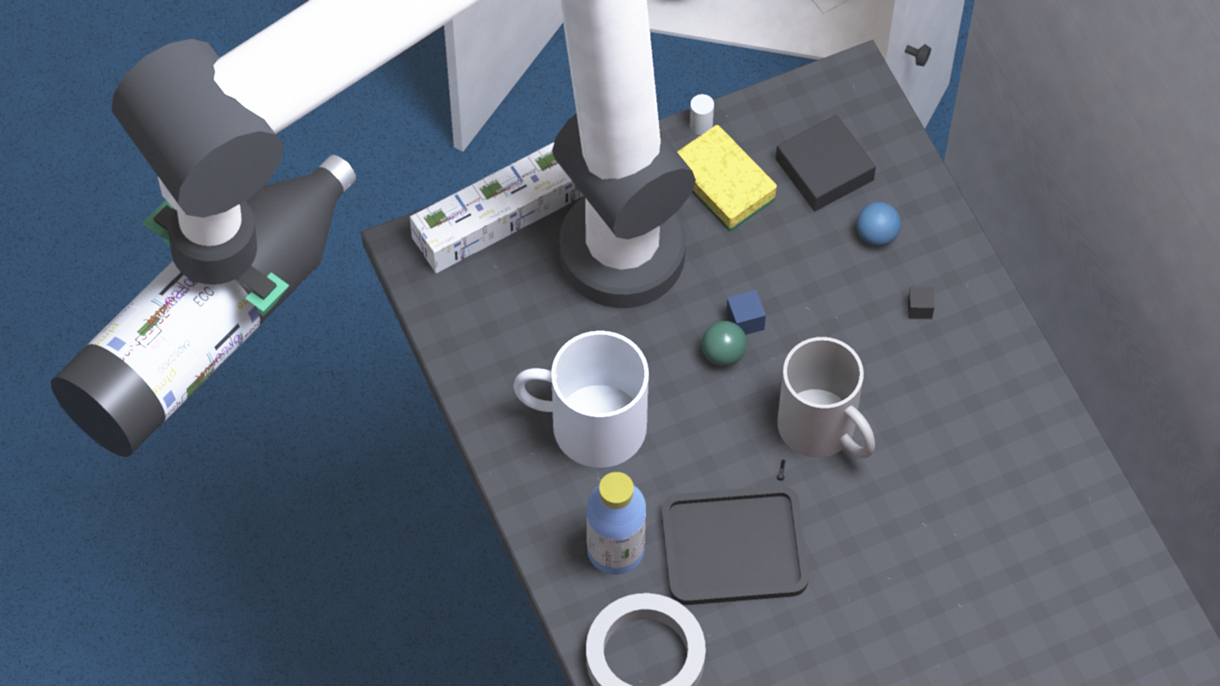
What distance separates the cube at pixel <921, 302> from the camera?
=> 2.87 metres.
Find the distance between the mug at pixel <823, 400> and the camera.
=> 2.84 metres.
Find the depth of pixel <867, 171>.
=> 2.93 metres.
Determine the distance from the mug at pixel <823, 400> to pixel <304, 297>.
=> 1.25 metres.
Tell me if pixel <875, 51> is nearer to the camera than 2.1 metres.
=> No.
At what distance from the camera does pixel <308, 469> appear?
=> 3.81 metres.
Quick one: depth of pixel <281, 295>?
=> 2.45 metres.
